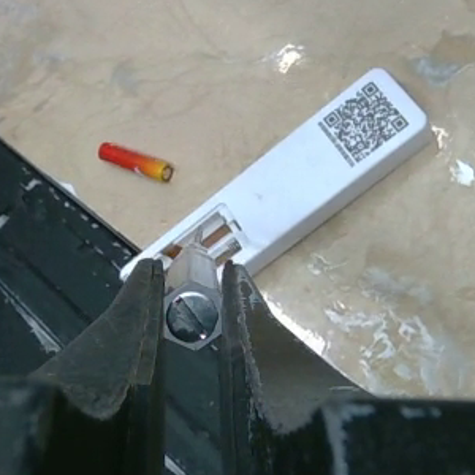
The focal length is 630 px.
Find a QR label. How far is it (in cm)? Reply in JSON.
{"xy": [366, 121], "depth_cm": 25.4}
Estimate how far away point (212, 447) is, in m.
0.271
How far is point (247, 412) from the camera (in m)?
0.072
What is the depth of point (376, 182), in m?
0.266
